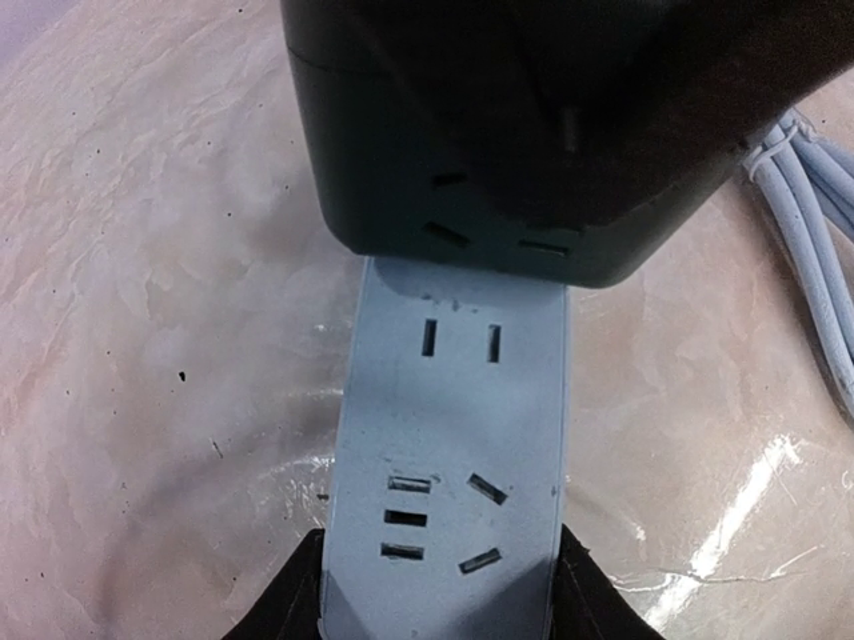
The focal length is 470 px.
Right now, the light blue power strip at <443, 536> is 19 mm from the gripper tips.
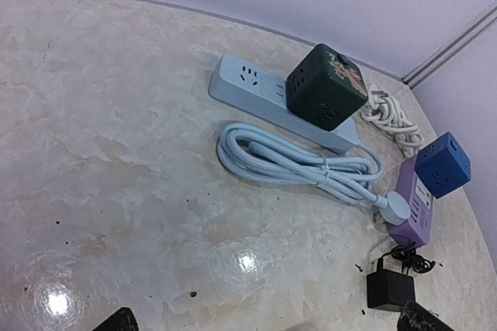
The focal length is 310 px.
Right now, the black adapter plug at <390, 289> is 201 mm from the gripper tips.
